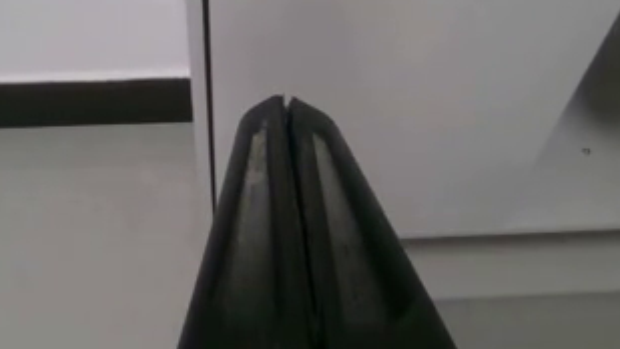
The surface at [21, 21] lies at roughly 21.9 inches from the camera.
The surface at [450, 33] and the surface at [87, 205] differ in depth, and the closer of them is the surface at [450, 33].
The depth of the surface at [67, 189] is 23.9 inches.
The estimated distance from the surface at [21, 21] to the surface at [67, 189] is 6.4 inches.
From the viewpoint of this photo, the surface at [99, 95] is 24.4 inches away.
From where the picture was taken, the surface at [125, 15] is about 22.3 inches away.
